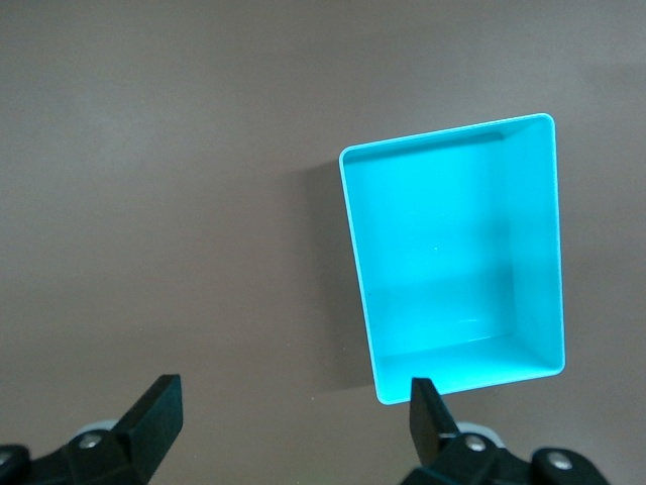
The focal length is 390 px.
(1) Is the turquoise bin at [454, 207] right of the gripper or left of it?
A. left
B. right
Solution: B. right
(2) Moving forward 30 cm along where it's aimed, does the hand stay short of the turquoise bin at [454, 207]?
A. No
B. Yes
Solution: B. Yes
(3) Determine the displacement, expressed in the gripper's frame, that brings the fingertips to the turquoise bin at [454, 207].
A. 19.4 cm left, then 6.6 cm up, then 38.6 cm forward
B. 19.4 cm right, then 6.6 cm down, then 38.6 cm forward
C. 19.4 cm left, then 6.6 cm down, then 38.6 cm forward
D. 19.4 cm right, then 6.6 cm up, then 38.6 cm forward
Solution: D. 19.4 cm right, then 6.6 cm up, then 38.6 cm forward
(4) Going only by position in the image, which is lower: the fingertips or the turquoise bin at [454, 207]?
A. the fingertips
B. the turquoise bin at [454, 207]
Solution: A. the fingertips
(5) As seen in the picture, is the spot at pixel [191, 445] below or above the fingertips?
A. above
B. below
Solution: B. below
